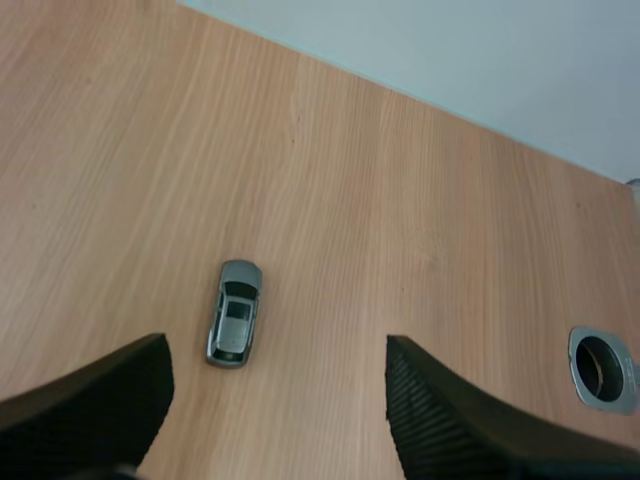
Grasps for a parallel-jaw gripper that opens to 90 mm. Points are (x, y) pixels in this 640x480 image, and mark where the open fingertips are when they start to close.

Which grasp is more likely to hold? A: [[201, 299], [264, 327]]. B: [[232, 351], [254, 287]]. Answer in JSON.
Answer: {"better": "A", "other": "too_narrow"}

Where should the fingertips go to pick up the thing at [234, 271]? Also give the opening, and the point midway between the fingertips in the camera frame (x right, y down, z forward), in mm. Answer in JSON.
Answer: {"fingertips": [[194, 306], [270, 320]], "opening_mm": 49, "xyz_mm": [-57, 44, 246]}

